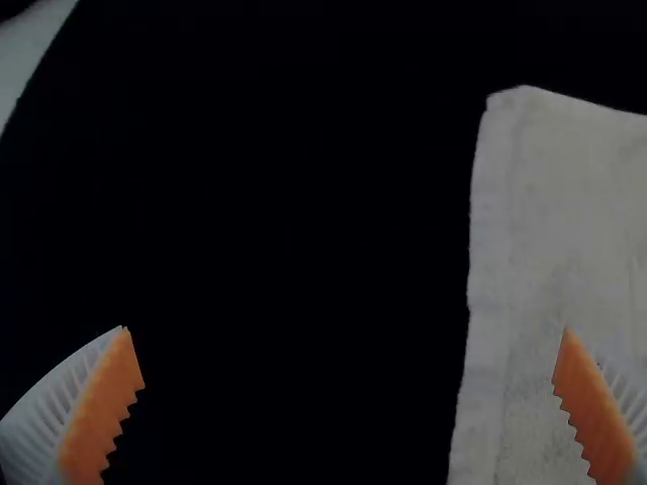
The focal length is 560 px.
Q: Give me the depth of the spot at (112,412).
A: 10.7 cm
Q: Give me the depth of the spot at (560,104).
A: 30.1 cm
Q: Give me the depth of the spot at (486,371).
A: 22.0 cm
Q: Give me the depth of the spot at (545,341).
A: 22.5 cm
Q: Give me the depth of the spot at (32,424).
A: 8.4 cm
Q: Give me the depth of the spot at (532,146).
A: 28.4 cm
